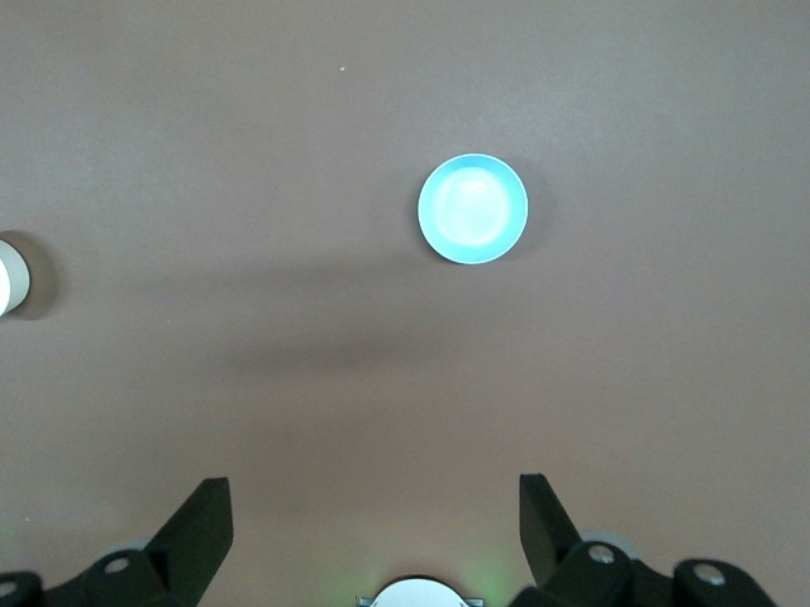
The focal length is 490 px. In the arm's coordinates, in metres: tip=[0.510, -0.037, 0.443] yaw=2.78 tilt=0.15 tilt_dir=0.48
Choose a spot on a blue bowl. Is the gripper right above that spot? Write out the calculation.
Blue bowl: pixel (473, 201)
Where the gripper would land: (431, 272)
Gap right in the image ≈ 0.050 m
Gap up in the image ≈ 0.084 m
Image right, in the arm's axes = (cos(yaw), sin(yaw)) = (cos(2.78), sin(2.78)) = (-0.935, 0.354)
Image up, in the arm's axes = (-sin(yaw), cos(yaw)) = (-0.354, -0.935)
Move = gap right × image right + gap up × image up = 0.050 × (-0.935, 0.354) + 0.084 × (-0.354, -0.935) = (-0.076, -0.061) m
New position = tip + move = (0.510, -0.037) + (-0.076, -0.061) = (0.434, -0.098) m
Length of the move = √((-0.076)² + (-0.061)²) = 0.097 m
Lined up (within 0.02 m)? 0.097 ≥ 0.02, so no
